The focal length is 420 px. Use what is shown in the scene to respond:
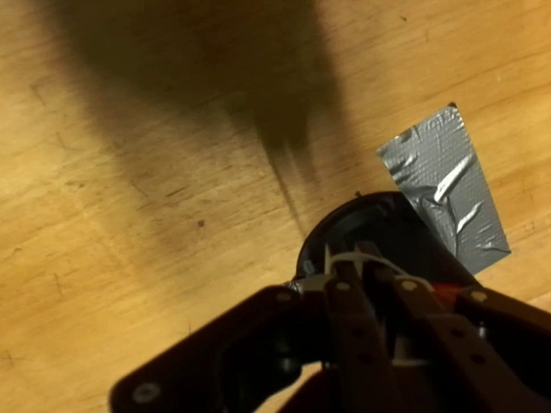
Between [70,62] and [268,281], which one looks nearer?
[70,62]

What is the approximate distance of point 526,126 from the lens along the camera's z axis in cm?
24.8

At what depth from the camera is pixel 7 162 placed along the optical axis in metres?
0.21

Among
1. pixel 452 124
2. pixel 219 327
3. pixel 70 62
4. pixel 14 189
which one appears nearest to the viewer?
pixel 219 327

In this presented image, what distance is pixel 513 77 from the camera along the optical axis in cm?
23.2

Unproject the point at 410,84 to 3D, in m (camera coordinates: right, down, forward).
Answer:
(0.072, -0.065, 0.225)

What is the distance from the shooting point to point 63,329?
26.3 centimetres

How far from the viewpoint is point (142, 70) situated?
20.1 cm

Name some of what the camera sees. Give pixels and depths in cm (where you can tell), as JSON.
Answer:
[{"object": "band", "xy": [357, 255]}, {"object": "tape", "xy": [451, 189], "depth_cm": 25.8}]

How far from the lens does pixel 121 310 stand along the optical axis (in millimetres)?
263

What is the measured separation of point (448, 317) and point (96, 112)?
0.18m

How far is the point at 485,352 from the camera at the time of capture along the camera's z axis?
86 mm

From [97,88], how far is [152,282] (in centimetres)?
11.8

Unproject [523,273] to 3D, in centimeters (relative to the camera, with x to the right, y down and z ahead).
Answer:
(17.8, 4.9, 30.3)

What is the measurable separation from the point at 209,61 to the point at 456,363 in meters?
0.17

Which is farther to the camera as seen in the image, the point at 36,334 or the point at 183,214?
the point at 36,334

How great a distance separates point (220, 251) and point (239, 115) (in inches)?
3.33

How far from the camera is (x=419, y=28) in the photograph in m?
0.21
